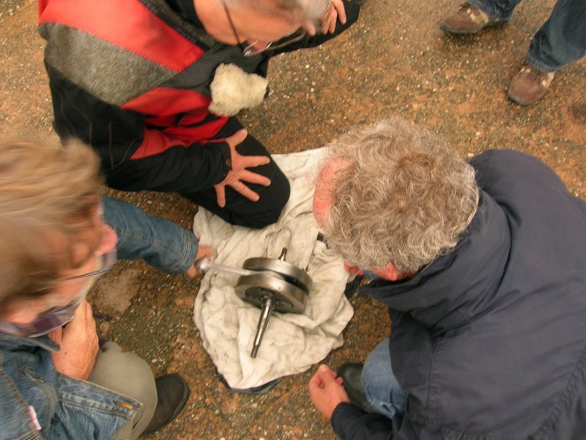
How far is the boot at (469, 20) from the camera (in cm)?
206.4
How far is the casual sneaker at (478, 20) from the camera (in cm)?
206.4
